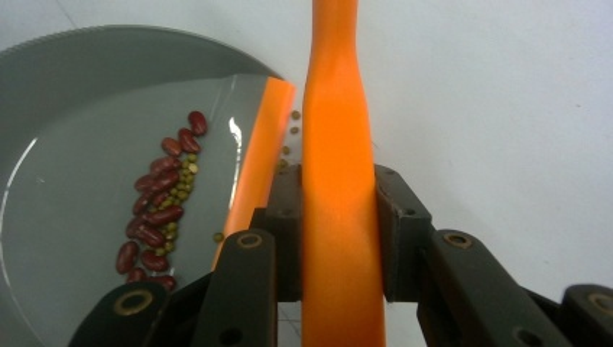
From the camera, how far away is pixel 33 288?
0.148 m

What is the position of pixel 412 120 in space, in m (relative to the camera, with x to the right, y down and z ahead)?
(0.061, -0.030, 0.179)

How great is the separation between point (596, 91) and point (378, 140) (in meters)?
0.137

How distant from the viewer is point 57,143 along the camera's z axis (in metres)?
0.170

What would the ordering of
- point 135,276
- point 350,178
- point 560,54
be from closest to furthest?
point 350,178
point 135,276
point 560,54

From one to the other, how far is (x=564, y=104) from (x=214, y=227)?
0.689ft

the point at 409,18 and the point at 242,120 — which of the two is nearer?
the point at 242,120

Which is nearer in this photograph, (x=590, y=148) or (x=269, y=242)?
(x=269, y=242)

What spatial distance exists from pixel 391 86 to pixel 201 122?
0.112 m

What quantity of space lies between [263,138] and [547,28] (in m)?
0.198

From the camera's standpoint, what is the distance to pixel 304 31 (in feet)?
0.663

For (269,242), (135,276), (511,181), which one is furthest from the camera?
(511,181)

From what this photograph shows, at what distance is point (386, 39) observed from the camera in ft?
0.654

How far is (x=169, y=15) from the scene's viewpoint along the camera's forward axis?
0.681 feet

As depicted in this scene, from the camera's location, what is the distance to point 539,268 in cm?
15.1

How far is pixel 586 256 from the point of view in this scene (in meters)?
0.153

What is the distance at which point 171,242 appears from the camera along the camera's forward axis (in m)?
0.154

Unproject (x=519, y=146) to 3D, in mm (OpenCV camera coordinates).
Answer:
(119, -15, 173)

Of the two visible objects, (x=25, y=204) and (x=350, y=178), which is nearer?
(x=350, y=178)

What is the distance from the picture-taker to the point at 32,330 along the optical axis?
14.2 centimetres

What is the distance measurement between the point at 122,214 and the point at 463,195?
0.177 metres

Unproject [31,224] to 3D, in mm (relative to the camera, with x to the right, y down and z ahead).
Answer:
(-139, 26, 158)

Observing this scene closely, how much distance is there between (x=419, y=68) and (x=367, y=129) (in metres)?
0.114
